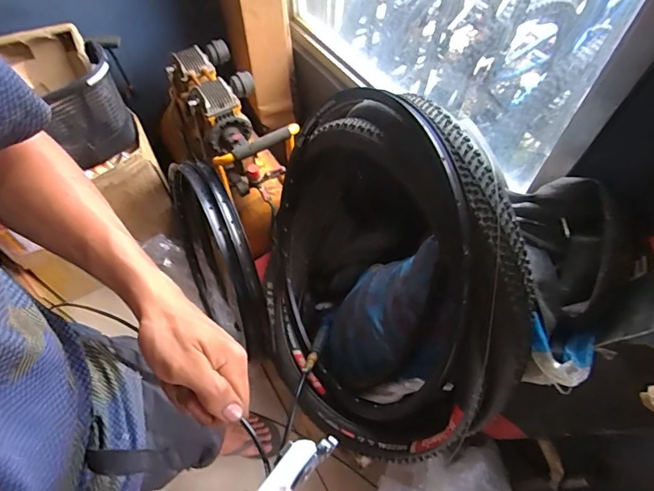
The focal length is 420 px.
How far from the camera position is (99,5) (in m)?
1.170

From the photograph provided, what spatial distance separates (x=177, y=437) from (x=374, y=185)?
762mm

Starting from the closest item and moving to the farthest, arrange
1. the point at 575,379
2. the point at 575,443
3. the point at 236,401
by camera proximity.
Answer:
the point at 236,401 → the point at 575,379 → the point at 575,443

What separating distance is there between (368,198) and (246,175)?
0.342m

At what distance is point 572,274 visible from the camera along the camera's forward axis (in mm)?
672

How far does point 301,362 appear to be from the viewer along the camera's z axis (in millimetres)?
1010

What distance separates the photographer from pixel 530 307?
597 mm

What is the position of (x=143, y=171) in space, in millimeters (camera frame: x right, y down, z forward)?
(-509, -204, 1174)

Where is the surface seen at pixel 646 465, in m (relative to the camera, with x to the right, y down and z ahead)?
(0.523, 0.360, 0.696)

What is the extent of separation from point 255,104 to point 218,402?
1.241 m

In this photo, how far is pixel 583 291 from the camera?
25.88 inches

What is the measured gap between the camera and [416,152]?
66.5 cm

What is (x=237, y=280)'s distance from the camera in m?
0.961

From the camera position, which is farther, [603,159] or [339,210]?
[339,210]

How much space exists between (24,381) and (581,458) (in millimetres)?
887

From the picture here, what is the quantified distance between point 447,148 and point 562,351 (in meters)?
0.359

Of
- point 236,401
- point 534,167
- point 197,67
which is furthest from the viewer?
point 197,67

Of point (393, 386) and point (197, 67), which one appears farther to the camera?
point (197, 67)

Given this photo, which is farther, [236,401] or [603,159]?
[603,159]

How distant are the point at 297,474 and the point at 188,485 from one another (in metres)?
1.036

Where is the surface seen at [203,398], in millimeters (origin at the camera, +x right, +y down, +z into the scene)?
(-92, 114, 316)

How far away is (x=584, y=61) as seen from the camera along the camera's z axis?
42.79 inches

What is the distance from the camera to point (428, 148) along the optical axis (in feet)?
2.088
